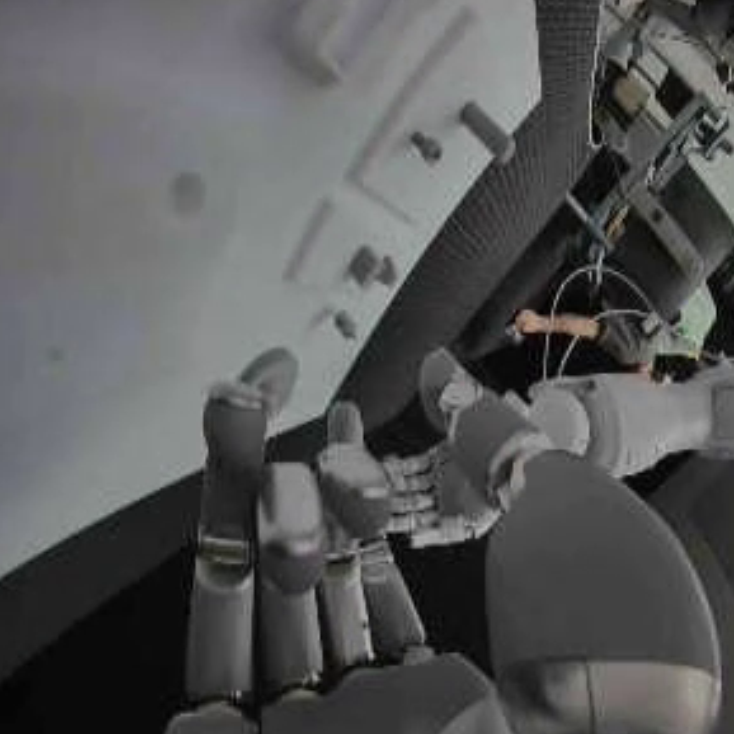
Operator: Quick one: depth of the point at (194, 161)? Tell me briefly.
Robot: About 0.130 meters.
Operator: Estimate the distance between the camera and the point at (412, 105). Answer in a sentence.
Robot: It's about 0.187 meters away.
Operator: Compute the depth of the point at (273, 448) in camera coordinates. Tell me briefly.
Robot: Somewhere near 0.381 meters.
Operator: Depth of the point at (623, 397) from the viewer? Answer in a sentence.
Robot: I'd say 0.330 meters.
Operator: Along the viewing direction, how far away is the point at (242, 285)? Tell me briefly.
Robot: Around 0.200 meters.
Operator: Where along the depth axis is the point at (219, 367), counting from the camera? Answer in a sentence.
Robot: It's about 0.228 meters away.
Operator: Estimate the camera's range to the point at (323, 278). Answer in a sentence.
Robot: That's 0.256 meters.
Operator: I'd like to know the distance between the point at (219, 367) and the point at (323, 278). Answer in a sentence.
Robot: The distance is about 0.089 meters.
